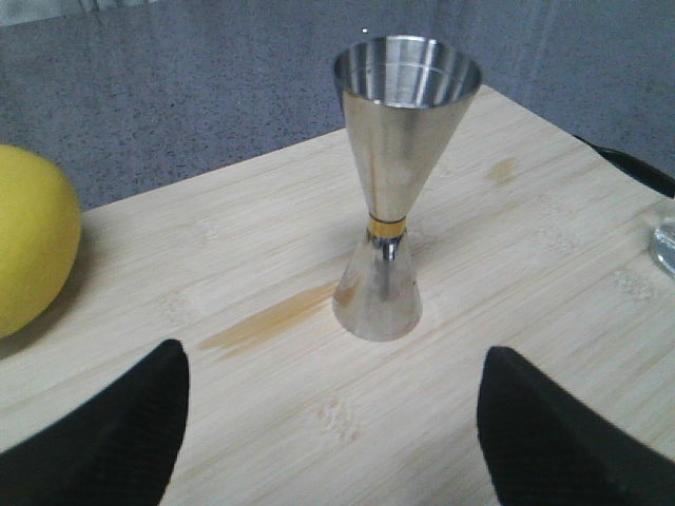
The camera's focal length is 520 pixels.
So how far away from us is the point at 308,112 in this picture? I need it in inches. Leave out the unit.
15.6
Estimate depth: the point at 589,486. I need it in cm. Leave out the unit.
7.3
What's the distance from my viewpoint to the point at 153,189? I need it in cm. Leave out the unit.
32.3
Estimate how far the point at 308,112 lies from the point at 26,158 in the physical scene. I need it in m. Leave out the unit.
0.221
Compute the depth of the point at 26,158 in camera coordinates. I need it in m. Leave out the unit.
0.212
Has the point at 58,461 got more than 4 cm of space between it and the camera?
Yep.
